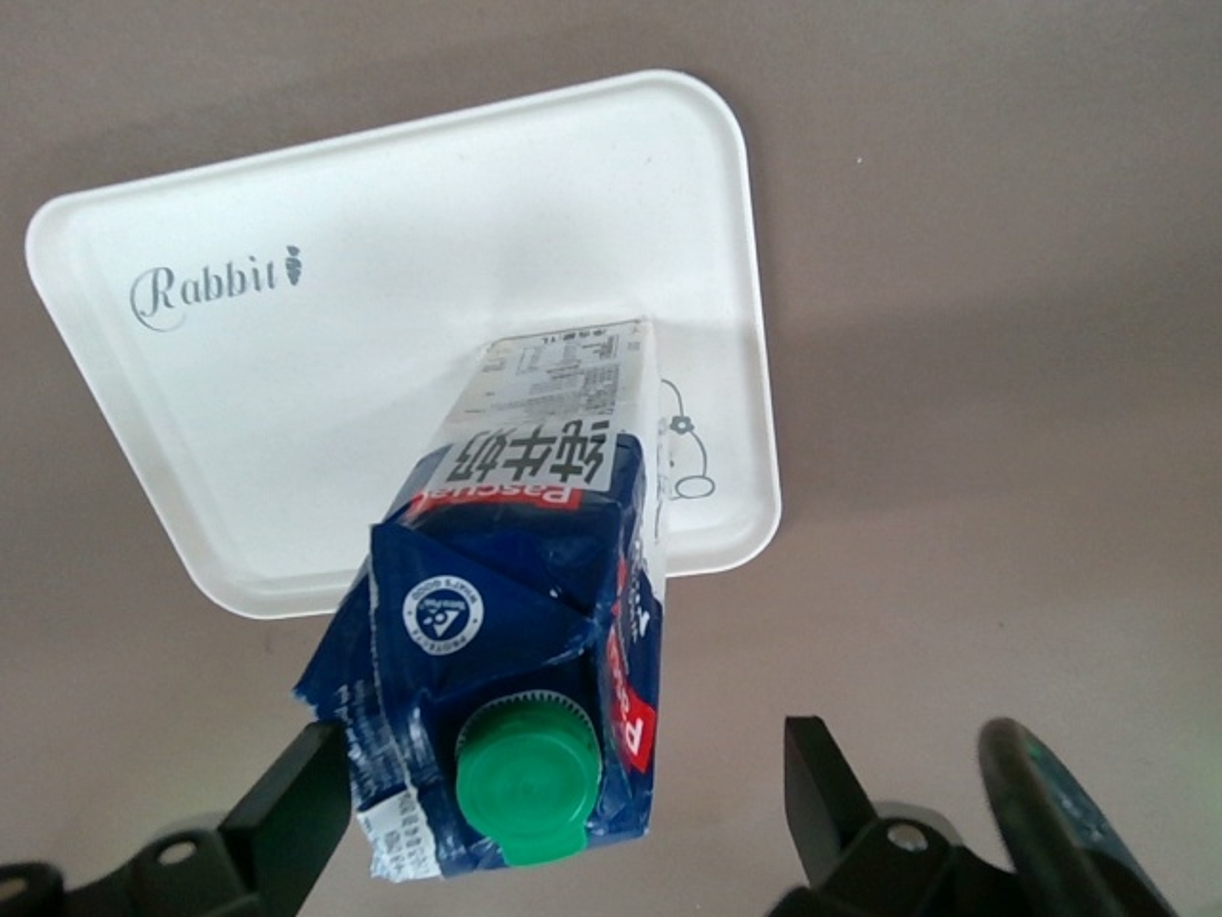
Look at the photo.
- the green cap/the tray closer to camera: The green cap.
